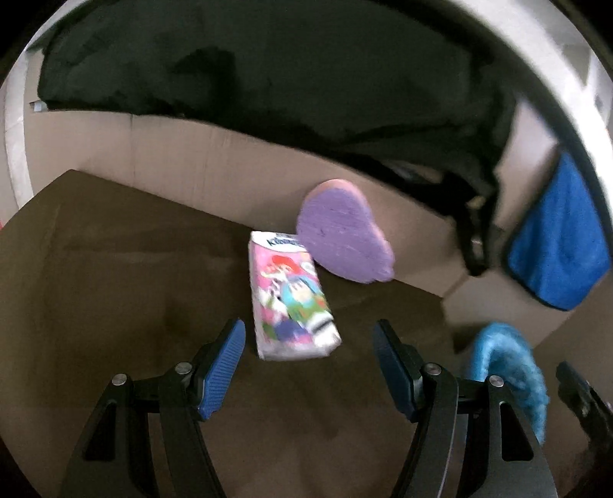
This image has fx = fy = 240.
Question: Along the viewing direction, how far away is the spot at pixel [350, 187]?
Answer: 7.3 in

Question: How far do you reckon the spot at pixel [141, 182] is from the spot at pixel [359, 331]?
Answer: 11.3 in

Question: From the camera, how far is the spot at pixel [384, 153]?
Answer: 6.9 in

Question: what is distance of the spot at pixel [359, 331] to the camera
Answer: 7.5 in

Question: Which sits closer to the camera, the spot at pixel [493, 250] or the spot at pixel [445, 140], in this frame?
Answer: the spot at pixel [445, 140]

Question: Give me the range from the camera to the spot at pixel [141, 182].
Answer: 8.6 in

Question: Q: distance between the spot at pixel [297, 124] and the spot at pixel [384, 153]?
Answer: 2.9 in

